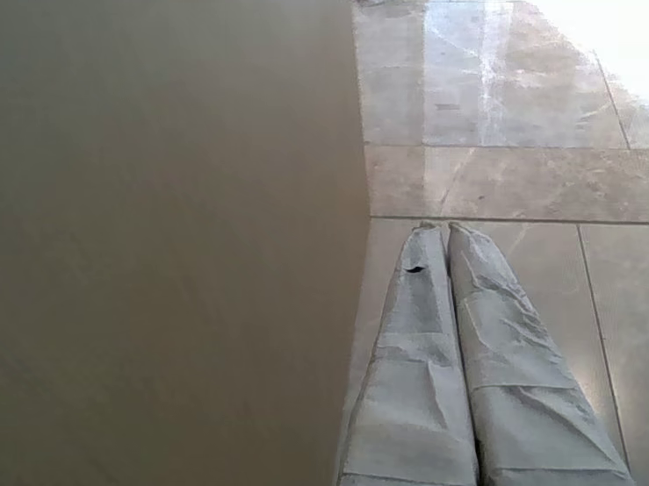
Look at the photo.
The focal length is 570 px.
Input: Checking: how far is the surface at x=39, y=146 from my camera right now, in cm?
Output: Somewhere near 20.4 cm.
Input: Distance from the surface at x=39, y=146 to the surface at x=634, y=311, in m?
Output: It comes to 0.928 m.
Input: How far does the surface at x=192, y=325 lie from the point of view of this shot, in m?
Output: Roughly 0.325 m from the viewpoint.
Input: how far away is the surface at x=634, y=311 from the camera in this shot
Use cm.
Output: I'd say 89.3 cm.
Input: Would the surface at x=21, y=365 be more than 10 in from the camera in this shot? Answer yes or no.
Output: No.
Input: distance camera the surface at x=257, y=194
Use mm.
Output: About 441 mm from the camera.
